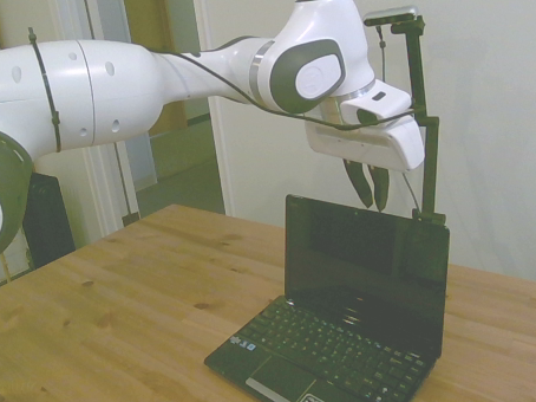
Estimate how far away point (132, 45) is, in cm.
48.2
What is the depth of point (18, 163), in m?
0.395
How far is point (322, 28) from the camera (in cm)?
57.8
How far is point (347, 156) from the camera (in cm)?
71.6
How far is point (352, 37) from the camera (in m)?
0.595
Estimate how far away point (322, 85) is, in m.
0.573
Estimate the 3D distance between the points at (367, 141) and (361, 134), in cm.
1.3
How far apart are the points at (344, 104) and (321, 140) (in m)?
0.123
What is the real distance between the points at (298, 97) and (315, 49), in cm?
6.1
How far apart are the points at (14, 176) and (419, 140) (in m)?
0.487
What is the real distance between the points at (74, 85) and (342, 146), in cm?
41.8
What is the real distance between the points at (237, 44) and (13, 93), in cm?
32.1
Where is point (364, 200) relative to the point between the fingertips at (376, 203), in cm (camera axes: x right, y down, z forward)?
-1.8, -0.5, 0.4
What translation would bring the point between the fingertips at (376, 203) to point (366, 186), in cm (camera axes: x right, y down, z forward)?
-1.5, -2.8, 0.2
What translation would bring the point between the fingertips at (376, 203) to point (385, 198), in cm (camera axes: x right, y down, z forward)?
0.6, -1.3, -3.2
